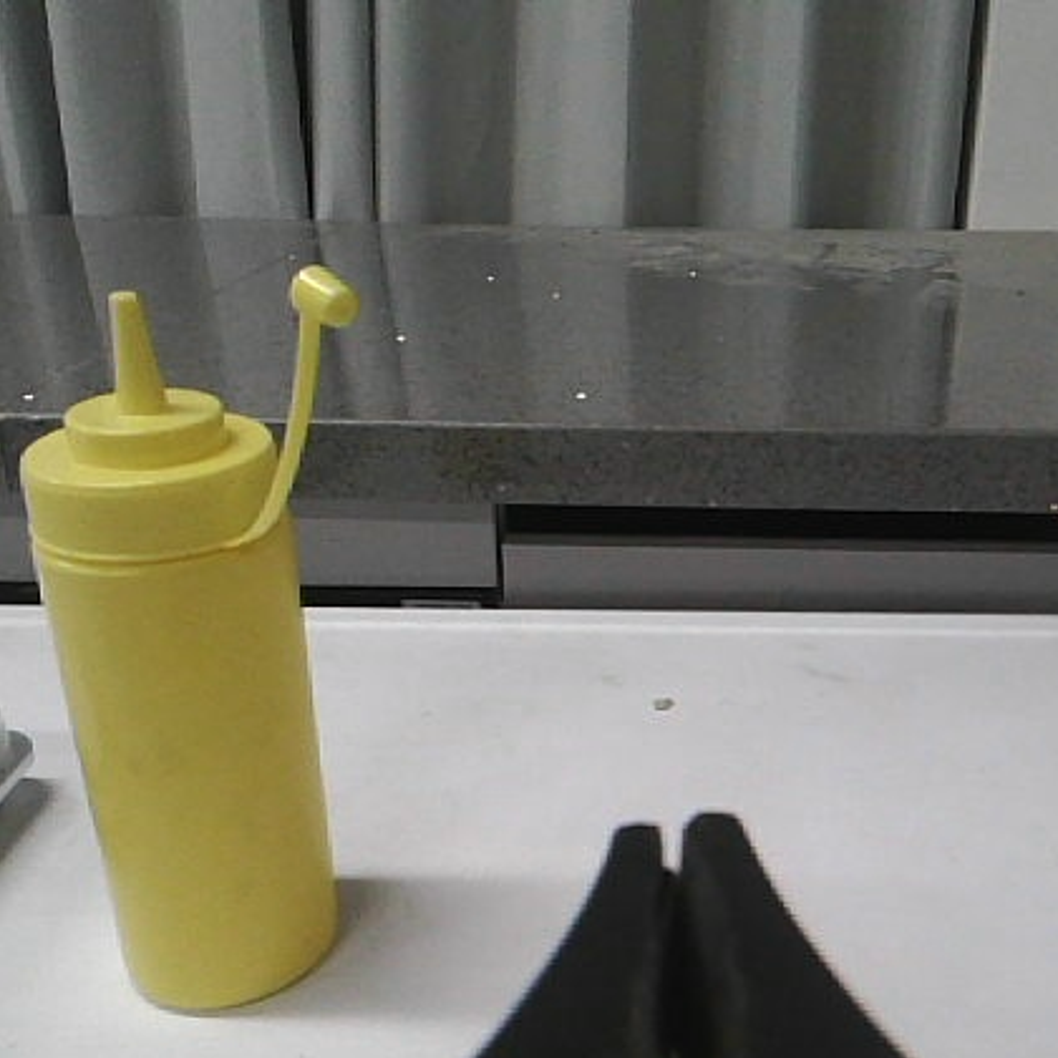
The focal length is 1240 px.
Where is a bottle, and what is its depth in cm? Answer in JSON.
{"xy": [182, 721], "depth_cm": 32.2}
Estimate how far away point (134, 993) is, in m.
0.37
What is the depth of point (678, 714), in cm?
52.4
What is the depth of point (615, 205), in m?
1.15
